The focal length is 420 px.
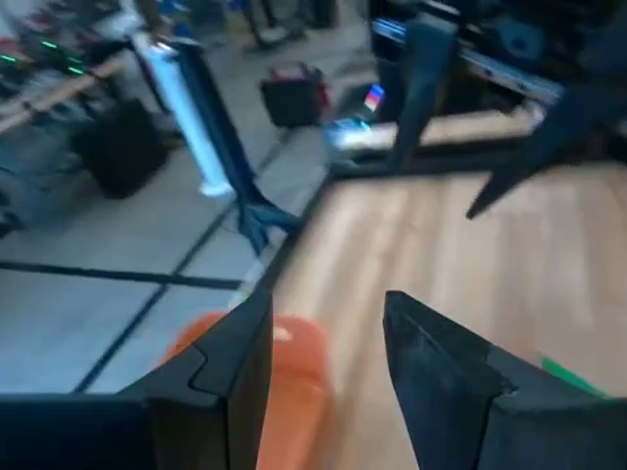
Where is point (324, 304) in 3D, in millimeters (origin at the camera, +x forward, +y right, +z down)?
(467, 11, 77)

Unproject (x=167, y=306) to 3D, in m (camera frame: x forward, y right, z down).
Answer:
(2.079, -0.730, 0.356)

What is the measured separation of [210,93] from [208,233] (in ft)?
2.797

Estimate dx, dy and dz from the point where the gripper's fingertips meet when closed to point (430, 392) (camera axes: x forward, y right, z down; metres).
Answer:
(-0.030, 0.017, 0.009)

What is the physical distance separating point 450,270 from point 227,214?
2286 millimetres

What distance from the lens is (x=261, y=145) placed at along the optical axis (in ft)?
10.506

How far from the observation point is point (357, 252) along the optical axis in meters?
0.524

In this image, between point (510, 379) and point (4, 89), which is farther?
point (4, 89)

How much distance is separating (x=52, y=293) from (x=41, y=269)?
1.361 feet

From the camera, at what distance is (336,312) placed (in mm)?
452

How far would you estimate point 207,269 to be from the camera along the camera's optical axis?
7.359 feet

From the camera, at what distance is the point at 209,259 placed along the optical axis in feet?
7.600

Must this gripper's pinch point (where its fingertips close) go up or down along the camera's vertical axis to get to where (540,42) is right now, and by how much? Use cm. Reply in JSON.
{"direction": "up", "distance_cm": 11.4}

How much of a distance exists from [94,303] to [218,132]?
1.155 m

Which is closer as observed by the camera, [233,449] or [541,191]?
[233,449]

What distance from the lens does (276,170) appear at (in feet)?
9.709

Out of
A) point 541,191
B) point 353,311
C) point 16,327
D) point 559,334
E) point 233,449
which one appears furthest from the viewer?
point 16,327

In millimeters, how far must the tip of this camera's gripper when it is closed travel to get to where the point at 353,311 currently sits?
345

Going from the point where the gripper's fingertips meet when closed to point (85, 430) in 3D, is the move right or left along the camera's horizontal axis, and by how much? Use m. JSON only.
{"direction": "left", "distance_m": 0.024}

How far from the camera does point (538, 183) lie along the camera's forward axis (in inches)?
20.76

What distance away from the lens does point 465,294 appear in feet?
1.386

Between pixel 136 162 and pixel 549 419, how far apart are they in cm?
363.2

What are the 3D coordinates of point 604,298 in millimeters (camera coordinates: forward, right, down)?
(375, 251, 55)

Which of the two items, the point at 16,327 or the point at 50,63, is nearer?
the point at 16,327

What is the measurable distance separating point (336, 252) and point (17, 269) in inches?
124.65

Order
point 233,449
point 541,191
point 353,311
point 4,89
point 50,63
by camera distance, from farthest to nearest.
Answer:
point 50,63
point 4,89
point 541,191
point 353,311
point 233,449

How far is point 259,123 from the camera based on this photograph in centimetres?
358.0
